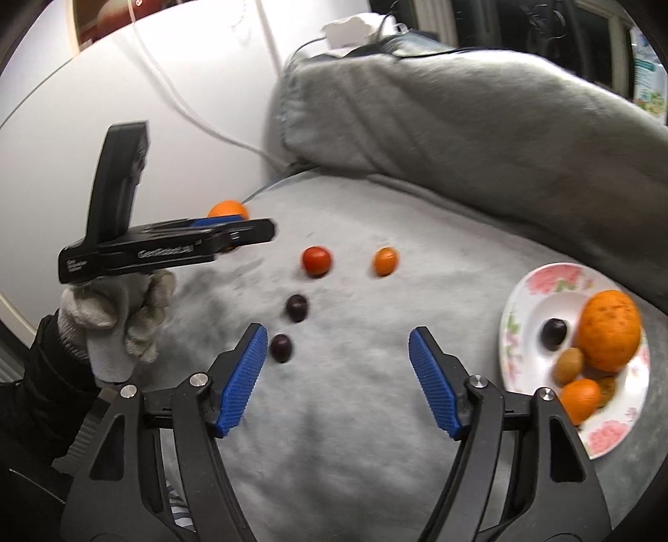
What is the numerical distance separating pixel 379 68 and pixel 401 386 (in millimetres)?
337

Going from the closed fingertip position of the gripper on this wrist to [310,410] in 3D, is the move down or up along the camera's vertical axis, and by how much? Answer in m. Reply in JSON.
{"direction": "down", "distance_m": 0.077}

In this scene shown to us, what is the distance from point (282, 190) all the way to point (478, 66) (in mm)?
354

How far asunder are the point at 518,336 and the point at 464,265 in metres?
0.101

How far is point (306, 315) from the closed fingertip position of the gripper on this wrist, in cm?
11.7

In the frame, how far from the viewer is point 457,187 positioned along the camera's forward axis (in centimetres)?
28.2

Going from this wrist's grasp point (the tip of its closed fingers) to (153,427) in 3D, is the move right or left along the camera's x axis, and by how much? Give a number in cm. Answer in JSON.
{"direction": "left", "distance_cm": 6.2}

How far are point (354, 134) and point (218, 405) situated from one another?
37.7 cm

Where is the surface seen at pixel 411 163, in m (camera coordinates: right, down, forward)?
(0.100, -0.132, 0.311)

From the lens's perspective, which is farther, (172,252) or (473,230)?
(473,230)

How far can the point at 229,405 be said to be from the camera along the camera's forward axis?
6.7 centimetres

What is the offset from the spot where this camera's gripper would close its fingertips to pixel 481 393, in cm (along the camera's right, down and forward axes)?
(4.4, 0.4, -6.6)

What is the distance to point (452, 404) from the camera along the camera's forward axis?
6.4cm

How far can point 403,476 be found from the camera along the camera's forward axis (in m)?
0.123

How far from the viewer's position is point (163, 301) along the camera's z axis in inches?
6.36

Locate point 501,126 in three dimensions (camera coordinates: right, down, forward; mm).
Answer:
(162, -133, 186)

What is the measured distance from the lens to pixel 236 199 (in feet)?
1.395

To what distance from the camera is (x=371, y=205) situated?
1.113 ft

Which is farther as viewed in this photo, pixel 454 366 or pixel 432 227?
pixel 432 227

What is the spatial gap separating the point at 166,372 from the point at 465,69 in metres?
0.441

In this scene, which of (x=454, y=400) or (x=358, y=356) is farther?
(x=358, y=356)

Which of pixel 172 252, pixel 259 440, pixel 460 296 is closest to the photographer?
pixel 172 252

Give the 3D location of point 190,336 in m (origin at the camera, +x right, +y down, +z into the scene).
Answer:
(-0.162, 0.081, 0.245)

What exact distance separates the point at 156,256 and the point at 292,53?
0.429m

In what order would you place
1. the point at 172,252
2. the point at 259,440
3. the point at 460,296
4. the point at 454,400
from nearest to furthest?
the point at 454,400 < the point at 172,252 < the point at 259,440 < the point at 460,296

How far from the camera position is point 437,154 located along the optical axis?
26.6cm

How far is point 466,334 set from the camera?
191 mm
